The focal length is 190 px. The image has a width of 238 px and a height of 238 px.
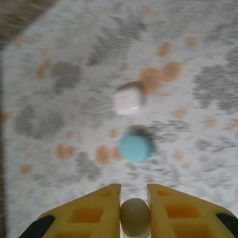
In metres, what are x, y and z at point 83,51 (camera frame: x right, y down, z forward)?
(-0.079, -0.150, 0.434)

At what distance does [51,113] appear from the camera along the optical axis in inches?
20.27

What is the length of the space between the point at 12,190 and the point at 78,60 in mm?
512

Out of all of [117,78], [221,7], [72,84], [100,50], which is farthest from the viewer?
[72,84]

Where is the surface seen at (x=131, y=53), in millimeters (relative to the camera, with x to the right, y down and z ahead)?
(23, -118, 346)

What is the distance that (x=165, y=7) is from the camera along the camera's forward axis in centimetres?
30.2

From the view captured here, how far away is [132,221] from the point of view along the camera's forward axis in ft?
0.271

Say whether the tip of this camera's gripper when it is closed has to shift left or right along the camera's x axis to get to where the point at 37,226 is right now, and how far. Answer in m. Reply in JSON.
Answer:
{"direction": "left", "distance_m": 0.032}

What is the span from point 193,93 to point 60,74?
0.343 metres

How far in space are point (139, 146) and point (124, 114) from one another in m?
0.067

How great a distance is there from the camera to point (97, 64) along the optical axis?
40.5 cm

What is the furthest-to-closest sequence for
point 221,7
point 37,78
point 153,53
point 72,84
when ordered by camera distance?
1. point 37,78
2. point 72,84
3. point 153,53
4. point 221,7

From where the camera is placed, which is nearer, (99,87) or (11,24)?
(99,87)

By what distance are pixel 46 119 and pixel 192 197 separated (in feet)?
1.674

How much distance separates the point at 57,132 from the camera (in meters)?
0.497

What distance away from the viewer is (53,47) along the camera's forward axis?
0.512 m

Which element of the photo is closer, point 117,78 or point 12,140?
point 117,78

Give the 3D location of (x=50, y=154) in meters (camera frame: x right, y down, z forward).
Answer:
(-0.177, 0.092, 0.517)

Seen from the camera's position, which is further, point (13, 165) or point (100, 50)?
point (13, 165)

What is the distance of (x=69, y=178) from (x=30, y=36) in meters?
0.438

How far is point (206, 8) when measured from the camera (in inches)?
10.22

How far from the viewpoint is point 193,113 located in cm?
27.1

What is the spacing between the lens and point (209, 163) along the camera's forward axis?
0.841 feet

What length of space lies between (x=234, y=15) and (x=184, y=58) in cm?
8.0

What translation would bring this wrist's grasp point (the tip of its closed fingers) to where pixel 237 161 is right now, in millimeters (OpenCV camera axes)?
(142, 18, 141)

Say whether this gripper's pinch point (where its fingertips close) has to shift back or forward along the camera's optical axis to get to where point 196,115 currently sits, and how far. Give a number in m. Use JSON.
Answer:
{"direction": "forward", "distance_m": 0.175}

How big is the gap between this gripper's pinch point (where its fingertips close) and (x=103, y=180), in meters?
0.311
